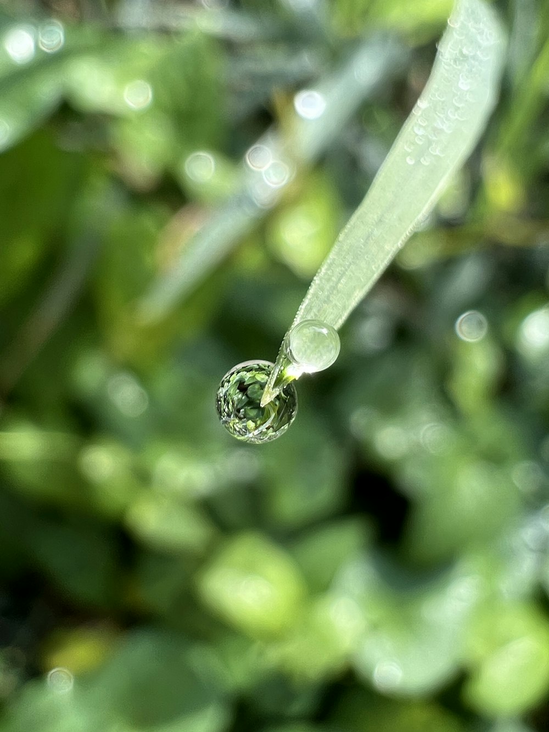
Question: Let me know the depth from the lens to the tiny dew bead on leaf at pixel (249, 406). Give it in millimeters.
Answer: 28 millimeters from the camera.

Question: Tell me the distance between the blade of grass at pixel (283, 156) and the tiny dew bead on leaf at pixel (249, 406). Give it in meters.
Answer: About 0.023 meters, straight-line.

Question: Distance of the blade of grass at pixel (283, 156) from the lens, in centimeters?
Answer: It's about 4.8 centimeters away.

